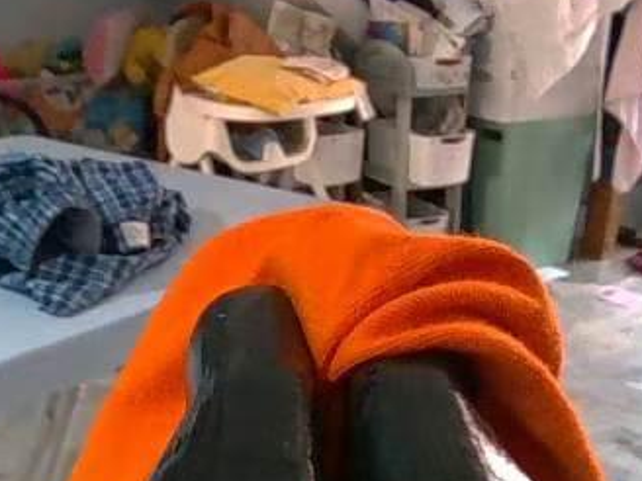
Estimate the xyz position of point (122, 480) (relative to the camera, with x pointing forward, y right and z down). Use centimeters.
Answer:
(10.6, -2.7, 3.3)

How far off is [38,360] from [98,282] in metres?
0.10

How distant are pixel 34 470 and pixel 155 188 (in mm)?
379

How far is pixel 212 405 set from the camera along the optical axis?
0.07 m

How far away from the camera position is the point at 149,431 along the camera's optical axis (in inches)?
4.32

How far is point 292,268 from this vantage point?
0.09 metres

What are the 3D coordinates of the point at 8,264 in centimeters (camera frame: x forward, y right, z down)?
(66.2, -26.5, 2.1)

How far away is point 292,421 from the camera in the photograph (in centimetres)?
6.5

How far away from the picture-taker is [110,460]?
11.1cm

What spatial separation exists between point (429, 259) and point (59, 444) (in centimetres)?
87.2

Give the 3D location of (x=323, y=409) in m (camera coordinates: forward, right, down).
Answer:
(0.074, 0.000, 0.016)

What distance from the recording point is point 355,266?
8.3cm

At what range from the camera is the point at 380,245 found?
83 mm

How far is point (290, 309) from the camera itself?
0.272 feet

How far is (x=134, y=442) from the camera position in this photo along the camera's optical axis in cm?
11.0
